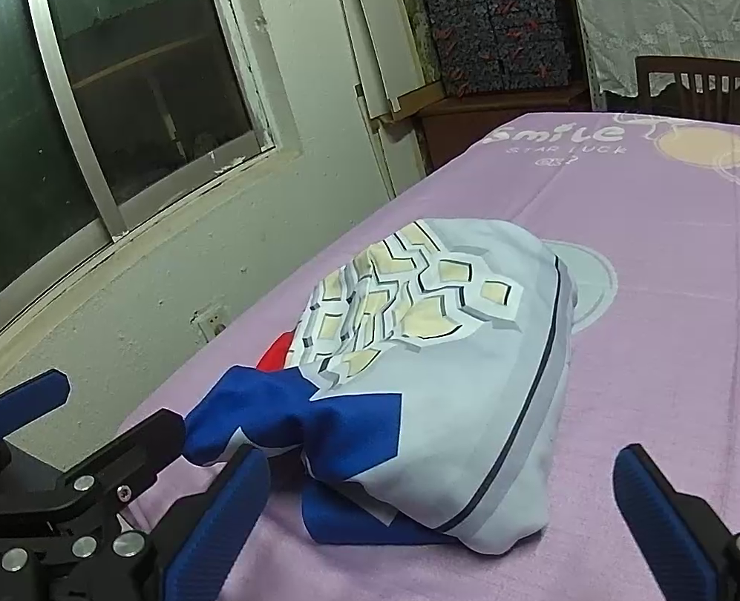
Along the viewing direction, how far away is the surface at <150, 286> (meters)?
About 1.044 meters.

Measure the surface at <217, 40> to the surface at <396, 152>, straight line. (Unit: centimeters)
approx 76.0 centimeters

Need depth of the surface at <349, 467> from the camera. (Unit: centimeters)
Close to 18.8 centimeters.

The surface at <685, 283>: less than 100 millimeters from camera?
No.

